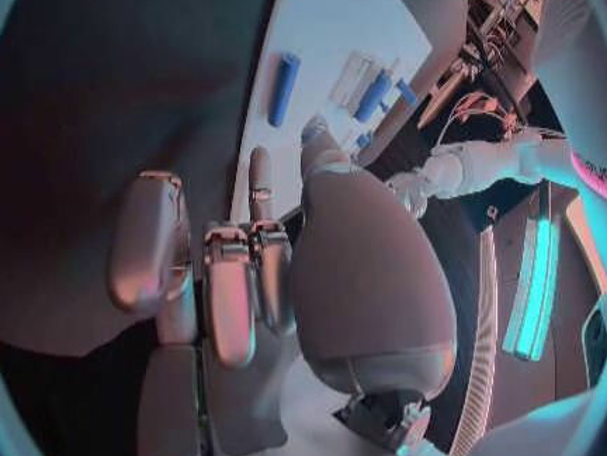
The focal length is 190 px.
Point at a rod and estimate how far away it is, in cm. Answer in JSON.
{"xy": [285, 87], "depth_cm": 12.9}
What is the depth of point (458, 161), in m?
0.36
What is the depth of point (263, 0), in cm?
8.6
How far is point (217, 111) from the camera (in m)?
0.13
